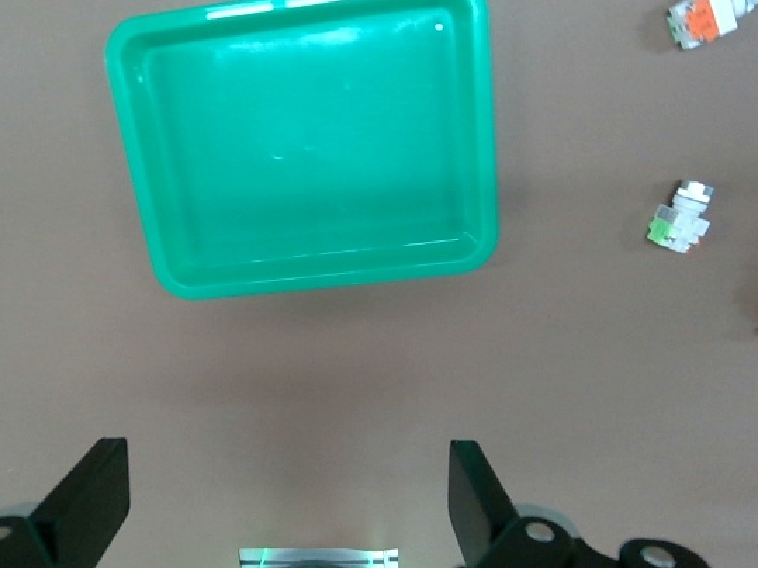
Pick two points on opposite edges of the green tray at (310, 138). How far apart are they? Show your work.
Physical size ≈ 32.7 cm
Edges: (130, 162), (493, 117)
Size in pixels = √((493 - 130)² + (162 - 117)²) = 366 px
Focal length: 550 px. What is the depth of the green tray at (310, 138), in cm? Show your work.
Distance = focal length · physical size / size in pixels = 550 · 32.7 / 366 = 49.1 cm
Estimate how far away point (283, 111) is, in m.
0.505
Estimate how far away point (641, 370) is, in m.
0.566
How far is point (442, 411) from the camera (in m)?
0.593
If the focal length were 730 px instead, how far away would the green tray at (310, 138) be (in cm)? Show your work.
Distance = focal length · physical size / size in pixels = 730 · 32.7 / 366 = 65.2 cm
